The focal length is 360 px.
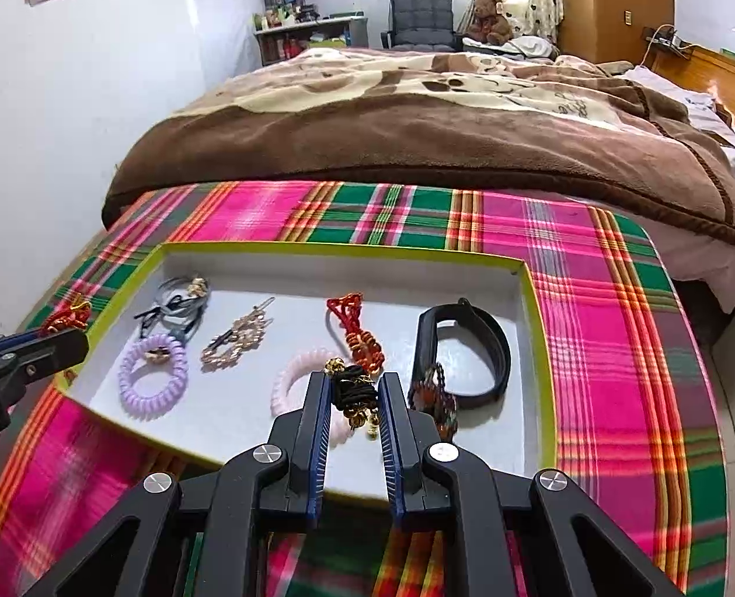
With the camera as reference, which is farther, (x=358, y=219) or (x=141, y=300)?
(x=358, y=219)

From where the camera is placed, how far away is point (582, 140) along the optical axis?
59.0 centimetres

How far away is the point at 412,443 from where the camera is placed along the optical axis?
0.083 meters

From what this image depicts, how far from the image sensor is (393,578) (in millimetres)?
123

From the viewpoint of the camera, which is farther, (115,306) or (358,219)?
(358,219)

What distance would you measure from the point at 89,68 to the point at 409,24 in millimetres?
2108

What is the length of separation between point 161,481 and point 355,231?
26.3cm

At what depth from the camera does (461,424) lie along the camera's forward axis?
0.573ft

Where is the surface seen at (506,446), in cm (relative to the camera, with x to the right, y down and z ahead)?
(7.2, 7.5, 16.3)

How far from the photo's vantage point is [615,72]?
130.2cm

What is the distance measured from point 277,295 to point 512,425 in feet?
0.580

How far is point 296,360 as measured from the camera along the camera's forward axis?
202 millimetres

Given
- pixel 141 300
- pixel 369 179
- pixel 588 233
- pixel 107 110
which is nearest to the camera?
pixel 141 300

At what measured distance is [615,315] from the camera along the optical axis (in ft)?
0.704

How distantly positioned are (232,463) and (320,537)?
101 millimetres

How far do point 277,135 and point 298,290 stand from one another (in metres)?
0.536

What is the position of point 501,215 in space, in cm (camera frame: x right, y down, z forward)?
(12.3, -7.6, 30.7)

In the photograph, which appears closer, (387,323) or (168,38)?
(387,323)

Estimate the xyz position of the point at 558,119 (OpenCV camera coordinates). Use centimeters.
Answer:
(45.7, -41.7, 68.4)

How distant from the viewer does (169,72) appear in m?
1.403

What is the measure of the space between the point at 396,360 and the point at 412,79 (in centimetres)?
98.0

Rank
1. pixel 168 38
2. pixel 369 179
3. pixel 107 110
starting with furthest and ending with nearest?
1. pixel 168 38
2. pixel 107 110
3. pixel 369 179

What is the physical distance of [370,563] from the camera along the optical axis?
0.423 ft
